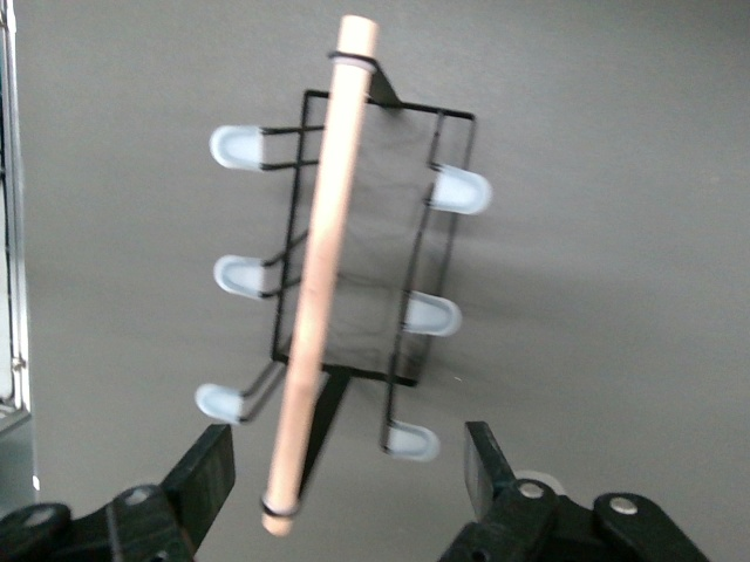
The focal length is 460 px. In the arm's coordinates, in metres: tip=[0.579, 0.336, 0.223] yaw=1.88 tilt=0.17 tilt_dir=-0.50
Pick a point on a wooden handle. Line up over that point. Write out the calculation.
Wooden handle: pixel (358, 34)
Spot straight below the gripper: (399, 304)
Error right in the image ≈ 0.000 m
Error up in the image ≈ 0.154 m
Image right, in the arm's axes = (cos(yaw), sin(yaw)) = (cos(1.88), sin(1.88)) = (-0.304, 0.953)
Image up, in the arm's axes = (-sin(yaw), cos(yaw)) = (-0.953, -0.304)
Move = error right × image right + error up × image up = 0.000 × (-0.304, 0.953) + 0.154 × (-0.953, -0.304) = (-0.147, -0.047) m
Goal = tip + move = (0.579, 0.336) + (-0.147, -0.047) = (0.432, 0.289) m
Distance to move = √((-0.147)² + (-0.047)²) = 0.154 m
Already lined up (within 0.02 m)? 0.154 ≥ 0.02, so no
